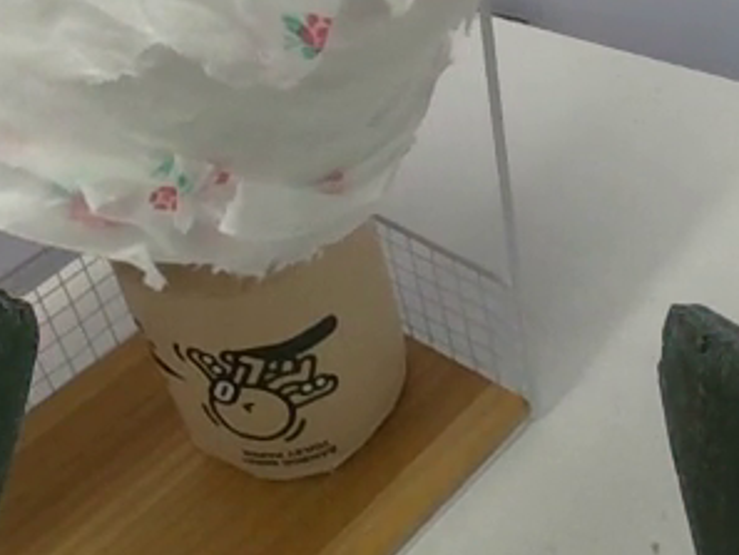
How much extra distance from the camera does the point at 120,349 have compared with the point at 43,105? The depth offset of the point at 120,349 relative to the point at 43,105 is 0.384 metres.
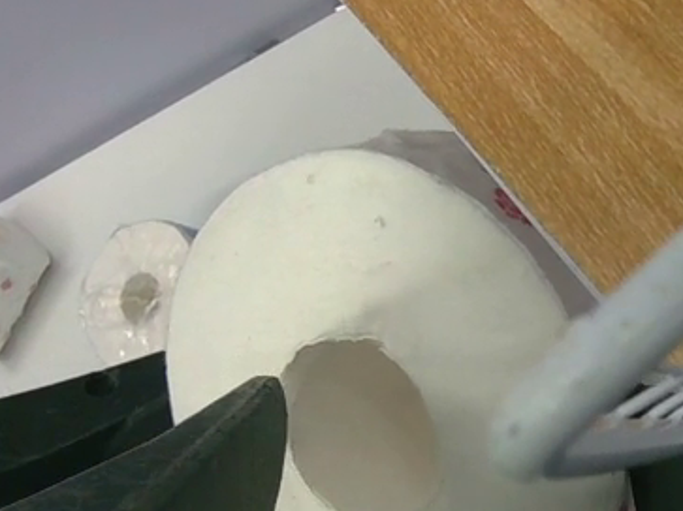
How much extra distance from the camera does the point at 315,113 have compared with the point at 219,402? The depth offset of the point at 315,113 relative to the point at 219,402 is 0.532 metres.
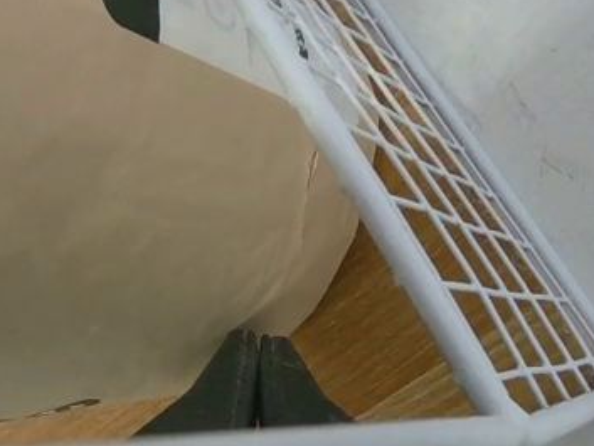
How much extra distance from the camera does the point at 475,165 have compared with the point at 125,66? The depth offset of the point at 475,165 relative to the point at 125,66 is 0.065 metres.
